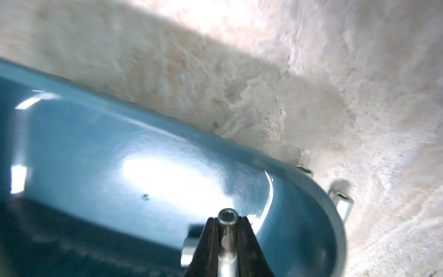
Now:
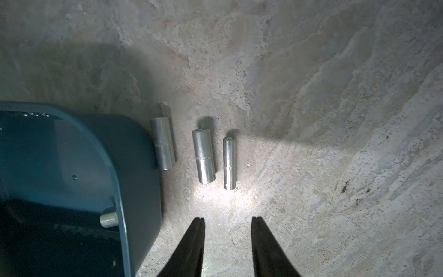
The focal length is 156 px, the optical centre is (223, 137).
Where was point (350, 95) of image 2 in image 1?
out of view
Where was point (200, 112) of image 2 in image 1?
[339, 174]
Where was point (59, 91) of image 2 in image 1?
[172, 87]
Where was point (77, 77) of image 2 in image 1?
[208, 82]
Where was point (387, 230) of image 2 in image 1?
out of view
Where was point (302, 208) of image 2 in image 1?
out of view
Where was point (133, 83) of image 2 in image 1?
[281, 117]
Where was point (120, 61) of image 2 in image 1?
[277, 86]
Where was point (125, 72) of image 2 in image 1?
[277, 101]
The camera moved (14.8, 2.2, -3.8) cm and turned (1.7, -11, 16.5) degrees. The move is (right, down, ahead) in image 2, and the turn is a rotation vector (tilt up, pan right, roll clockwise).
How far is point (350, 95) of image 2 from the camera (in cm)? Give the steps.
Match in image 1: out of view, so can't triangulate
Depth by eye ≈ 12.8 cm
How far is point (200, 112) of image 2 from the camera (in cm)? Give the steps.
Match in image 1: (339, 174)
Lens distortion: small
With the camera's turn undone = (339, 174) rotated by (-1.7, 11, -16.5) degrees = (403, 140)
Shift in x = 403 - 200 = 203 px
Pixels from centre = 403 - 223 = 180 px
Depth = (focal length × move right - pixels from centre × move ahead) / shift = (156 × 14.8 - 180 × (-3.8)) / 203 = (2308.8 - (-684)) / 203 = 2992.8 / 203 = 14.7 cm
